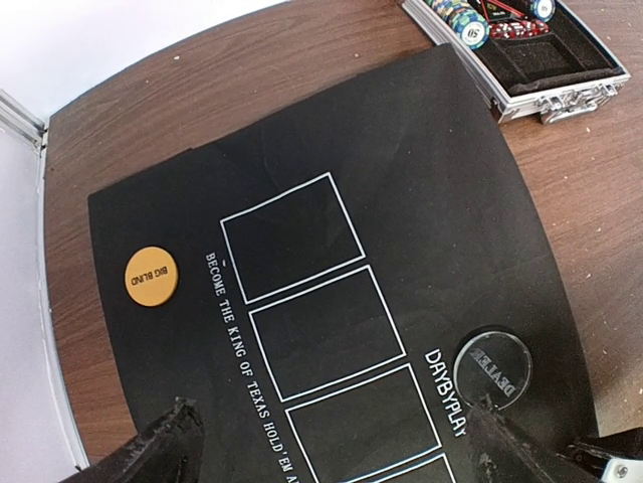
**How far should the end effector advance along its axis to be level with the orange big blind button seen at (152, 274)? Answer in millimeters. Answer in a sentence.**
The remaining forward travel before the fingers are even with the orange big blind button seen at (152, 274) is 156 mm.

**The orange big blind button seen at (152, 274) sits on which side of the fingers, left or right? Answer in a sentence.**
The lateral correction needed for the orange big blind button seen at (152, 274) is to the left.

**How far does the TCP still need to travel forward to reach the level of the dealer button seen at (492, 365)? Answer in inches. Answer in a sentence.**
Moving straight along its axis, the tool tip reaches the level of the dealer button seen at (492, 365) after 4.1 in.

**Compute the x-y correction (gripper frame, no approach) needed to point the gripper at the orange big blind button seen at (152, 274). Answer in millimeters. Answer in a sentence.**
It's 151 mm left and 37 mm down in the gripper's frame.

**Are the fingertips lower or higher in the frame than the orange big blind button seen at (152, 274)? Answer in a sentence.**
In the frame, the fingertips appear lower than the orange big blind button seen at (152, 274).

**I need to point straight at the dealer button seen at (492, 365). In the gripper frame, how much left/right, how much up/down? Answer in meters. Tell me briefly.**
It's 0.116 m right and 0.082 m down.

